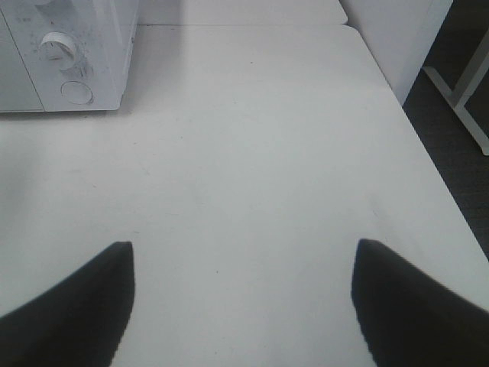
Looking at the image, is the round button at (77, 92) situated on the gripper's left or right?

Left

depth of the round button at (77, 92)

473 mm

